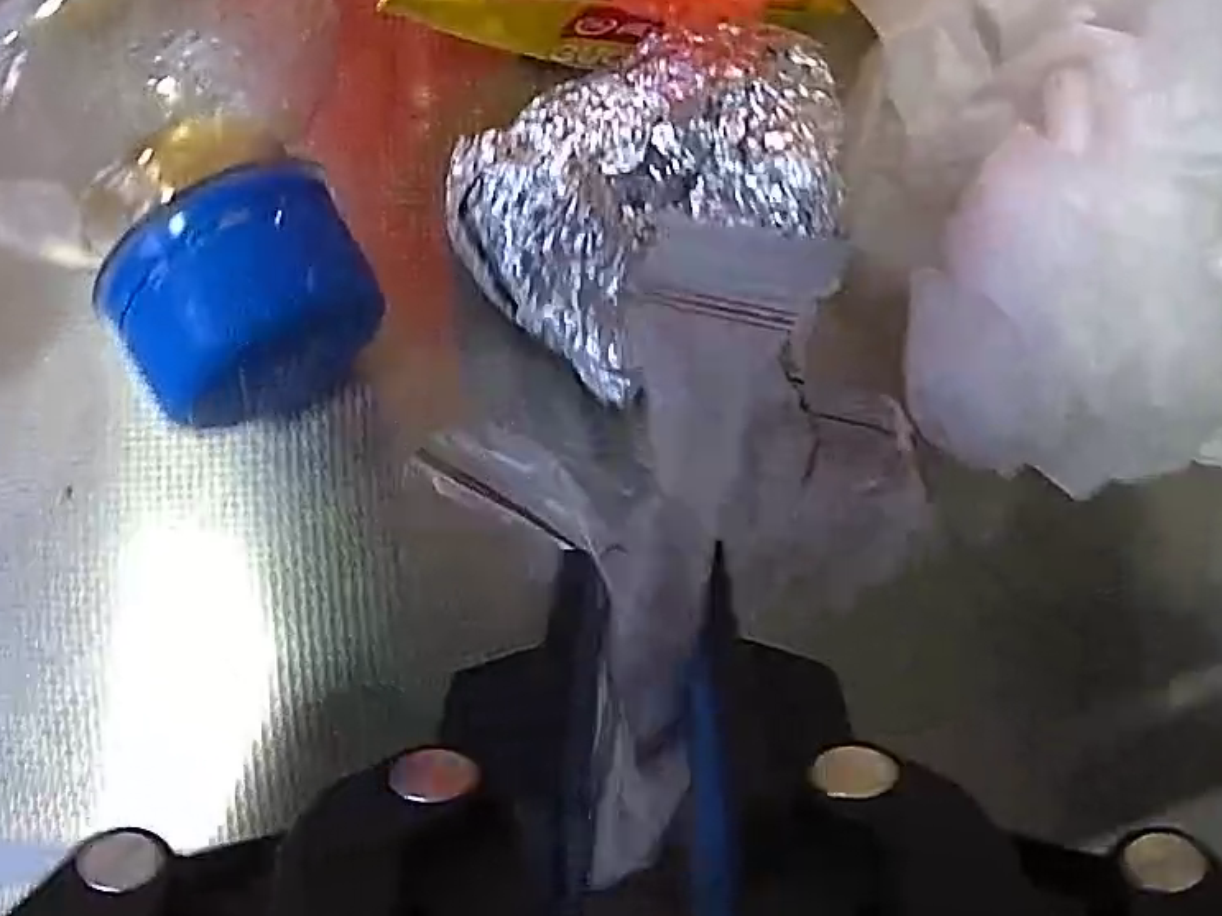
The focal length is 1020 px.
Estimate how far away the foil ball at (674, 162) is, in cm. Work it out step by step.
Physical span ≈ 5.4 cm
Opposite edges: (501, 309), (808, 49)
Span in pixels = √((808 - 501)² + (309 - 49)²) = 402 px
Depth = focal length × physical span / span in pixels = 1020 × 5.4 / 402 = 13.7 cm
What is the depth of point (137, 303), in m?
0.10
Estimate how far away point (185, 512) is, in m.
0.13
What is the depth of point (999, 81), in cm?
12.8
